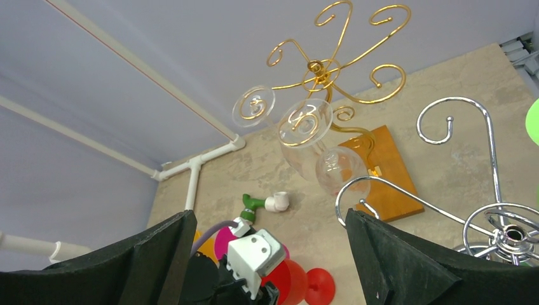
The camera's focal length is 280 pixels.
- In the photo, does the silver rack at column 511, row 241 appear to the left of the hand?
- No
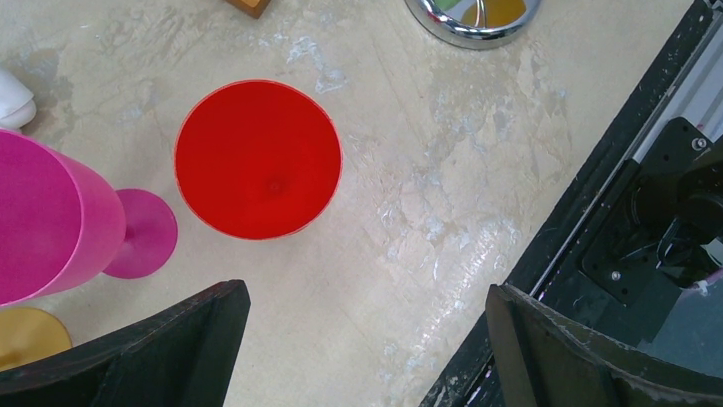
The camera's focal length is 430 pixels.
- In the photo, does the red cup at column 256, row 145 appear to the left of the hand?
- Yes
